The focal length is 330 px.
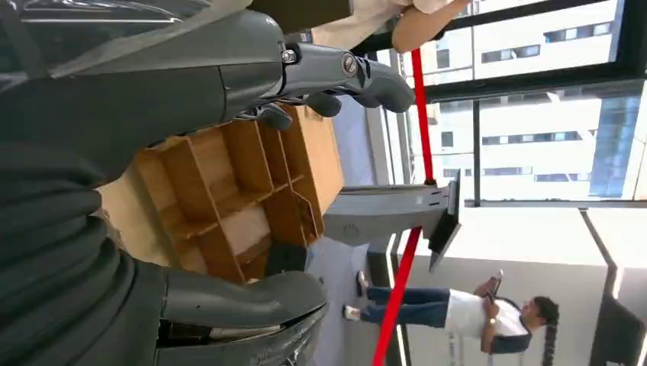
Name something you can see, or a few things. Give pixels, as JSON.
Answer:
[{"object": "box", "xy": [230, 190]}]

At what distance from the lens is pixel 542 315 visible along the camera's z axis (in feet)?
6.193
